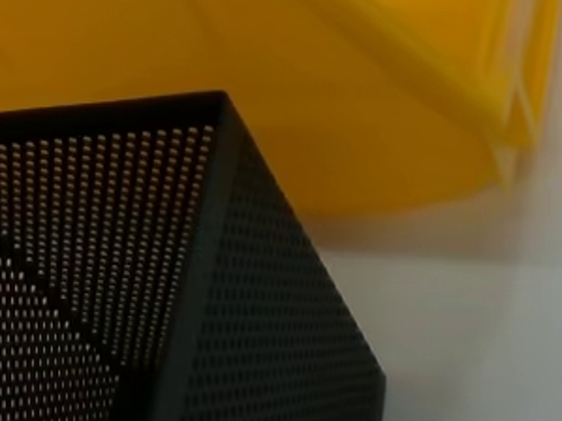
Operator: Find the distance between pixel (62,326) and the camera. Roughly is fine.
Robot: 0.27 m
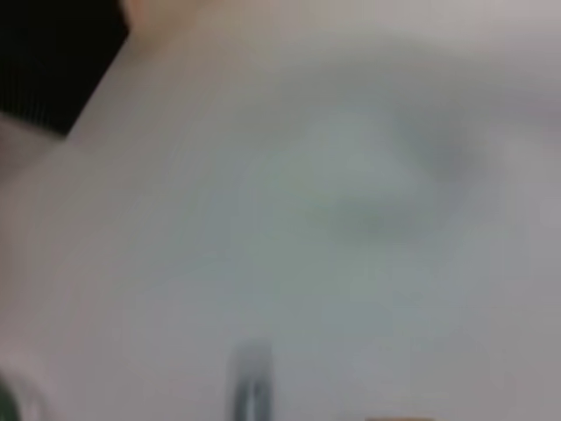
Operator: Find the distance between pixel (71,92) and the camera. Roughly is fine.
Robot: 0.26 m
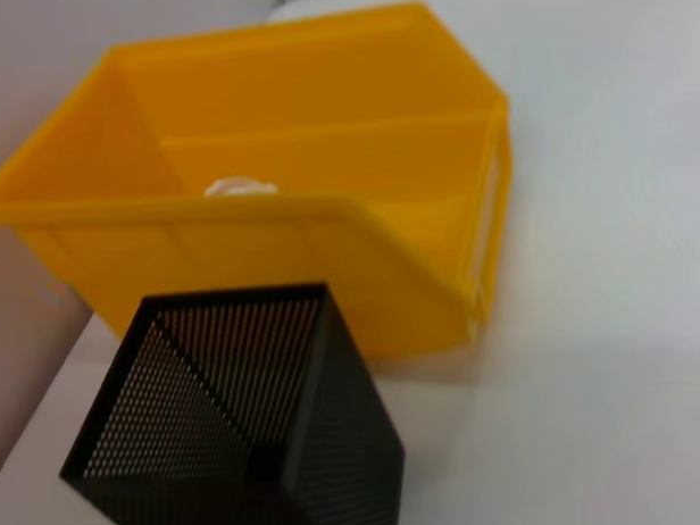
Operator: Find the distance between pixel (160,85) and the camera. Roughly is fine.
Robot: 0.39 m
